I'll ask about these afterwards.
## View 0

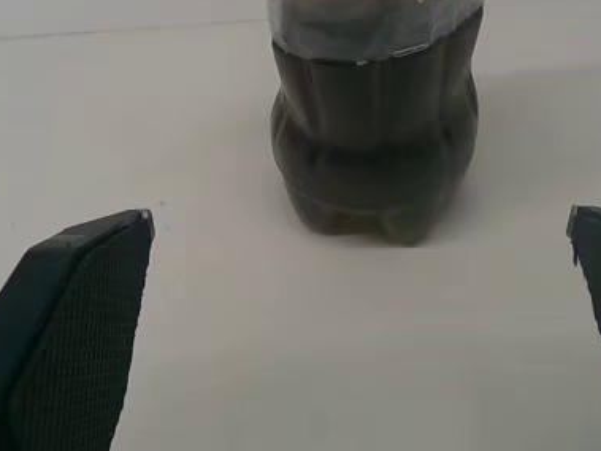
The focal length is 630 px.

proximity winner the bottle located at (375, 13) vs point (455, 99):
bottle located at (375, 13)
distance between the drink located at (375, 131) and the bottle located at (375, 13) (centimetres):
3.6
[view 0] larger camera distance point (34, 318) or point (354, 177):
point (354, 177)
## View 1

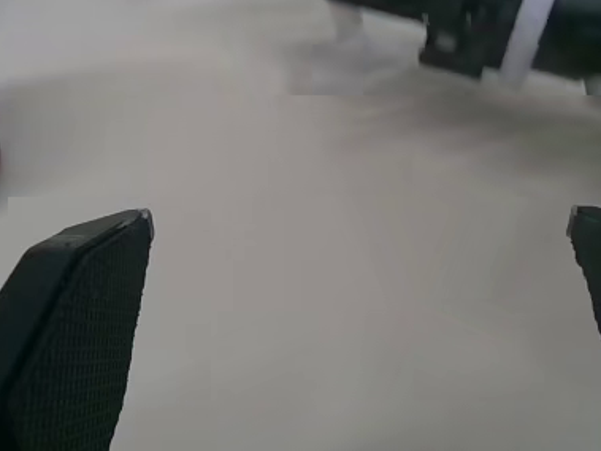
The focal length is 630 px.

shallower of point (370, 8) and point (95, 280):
point (95, 280)
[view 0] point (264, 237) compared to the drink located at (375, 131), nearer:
drink located at (375, 131)
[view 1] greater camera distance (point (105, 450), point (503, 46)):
point (503, 46)
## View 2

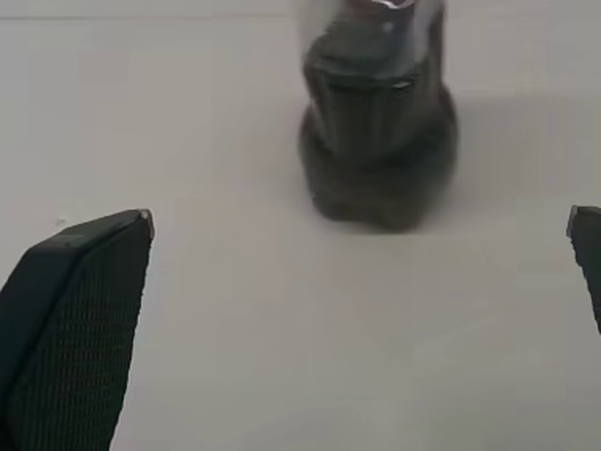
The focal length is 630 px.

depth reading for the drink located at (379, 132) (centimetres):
19.2
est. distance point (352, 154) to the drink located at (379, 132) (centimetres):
1.3
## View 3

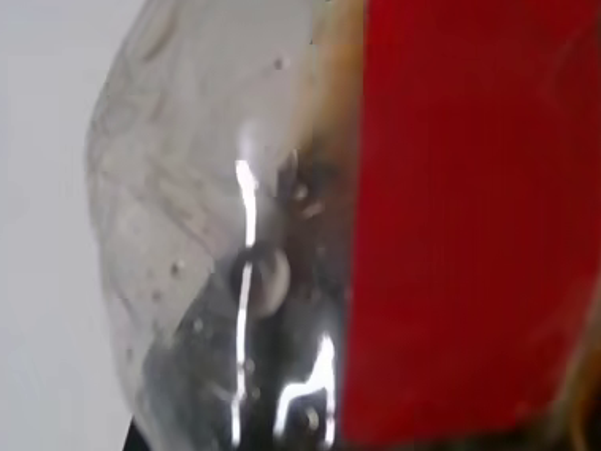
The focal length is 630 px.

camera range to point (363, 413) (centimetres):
6.8
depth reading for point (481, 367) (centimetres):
7.7
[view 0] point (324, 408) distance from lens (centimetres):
16.3
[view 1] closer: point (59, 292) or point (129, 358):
point (59, 292)
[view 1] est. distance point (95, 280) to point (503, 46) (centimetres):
21.5
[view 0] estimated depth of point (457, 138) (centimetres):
18.8
